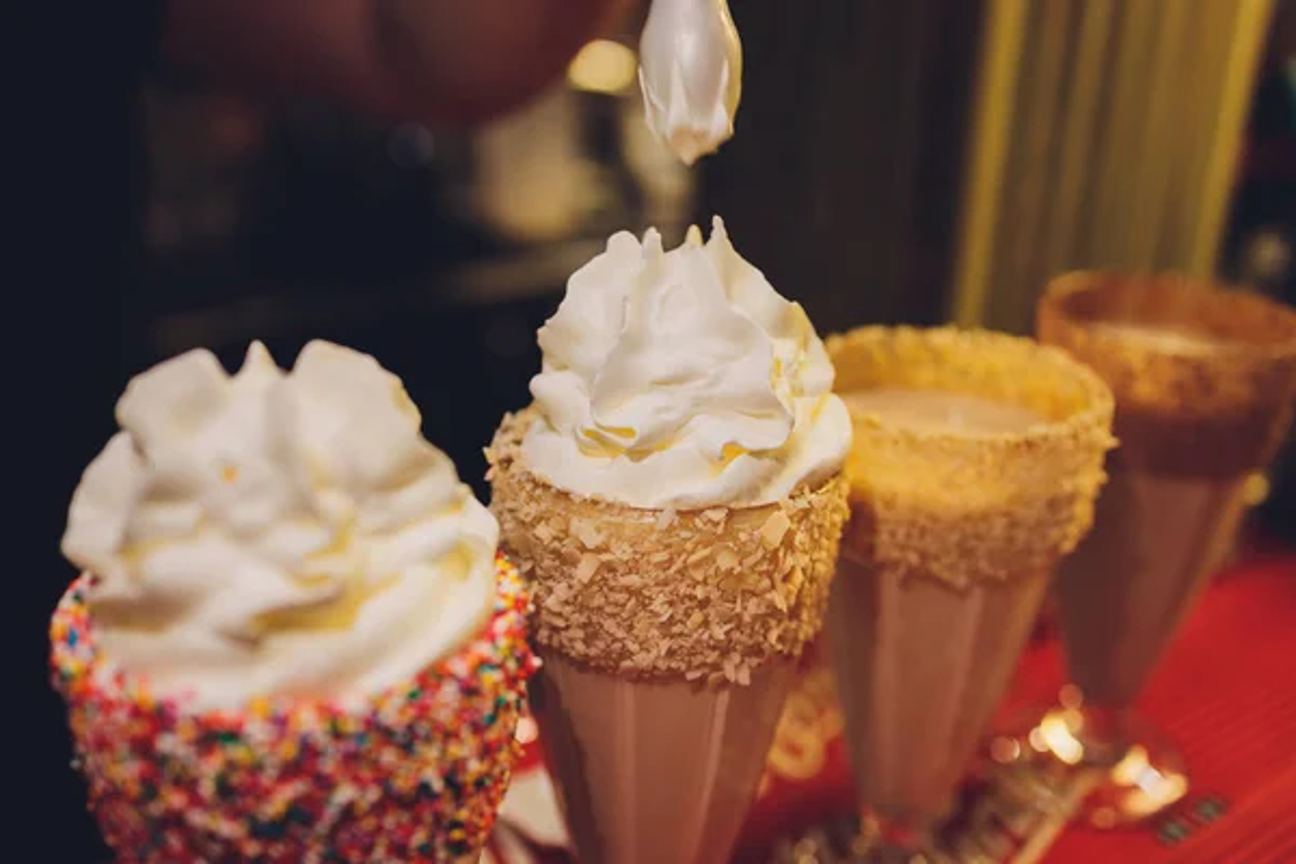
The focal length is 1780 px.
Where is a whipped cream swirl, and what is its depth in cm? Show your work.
Position in the image: (279, 532)
Edge pixels: (72, 502), (491, 562)
Apparent size = √((491 - 72)² + (562 - 502)²) = 423 px
Actual size ≈ 9.2 cm
Depth = focal length × actual size / apparent size = 1780 × 9.2 / 423 = 38.7 cm
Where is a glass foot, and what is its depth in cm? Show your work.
Position in the image: (1089, 765)
Edge pixels: (990, 750), (1186, 778)
Apparent size = √((1186 - 990)² + (778 - 750)²) = 198 px
Actual size ≈ 6.8 cm
Depth = focal length × actual size / apparent size = 1780 × 6.8 / 198 = 61.1 cm
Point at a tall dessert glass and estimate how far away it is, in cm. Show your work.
Position in the image: (949, 547)
Edge pixels: (888, 858), (992, 335)
Apparent size = √((992 - 888)² + (858 - 335)²) = 533 px
Actual size ≈ 15.5 cm
Depth = focal length × actual size / apparent size = 1780 × 15.5 / 533 = 51.8 cm
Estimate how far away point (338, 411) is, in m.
0.397
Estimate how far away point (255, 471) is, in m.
0.383
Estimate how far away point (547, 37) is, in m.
0.708
